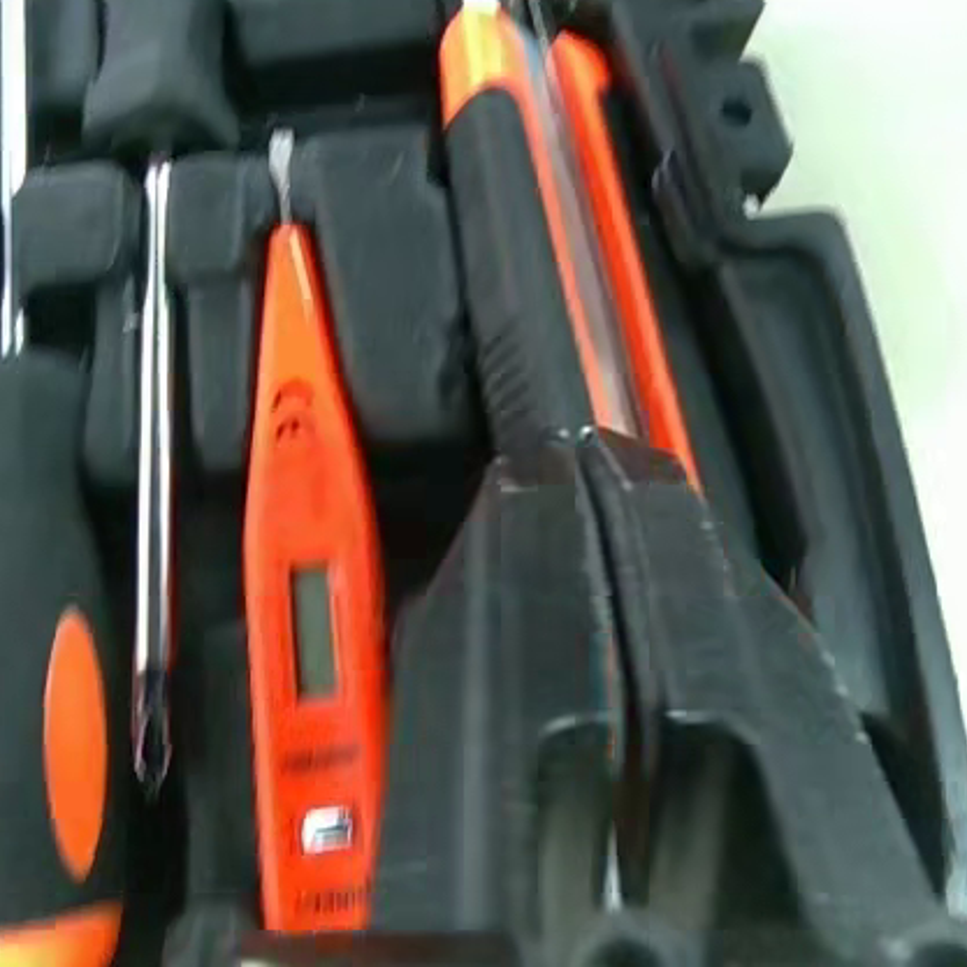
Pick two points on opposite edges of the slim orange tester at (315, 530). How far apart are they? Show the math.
Real size ≈ 1.7 cm
Opposite edges: (247, 534), (374, 528)
Size in pixels = sqrt((374 - 247)^2 + (534 - 528)^2) = 127 px
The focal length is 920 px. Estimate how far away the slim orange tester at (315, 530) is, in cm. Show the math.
Distance from the camera = focal length * real size / size in pixels = 920 * 1.7 / 127 = 12.3 cm
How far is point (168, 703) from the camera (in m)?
0.12
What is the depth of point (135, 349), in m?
0.14
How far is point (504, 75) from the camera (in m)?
0.14
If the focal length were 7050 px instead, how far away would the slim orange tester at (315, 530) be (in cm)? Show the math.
Distance from the camera = focal length * real size / size in pixels = 7050 * 1.7 / 127 = 94.4 cm
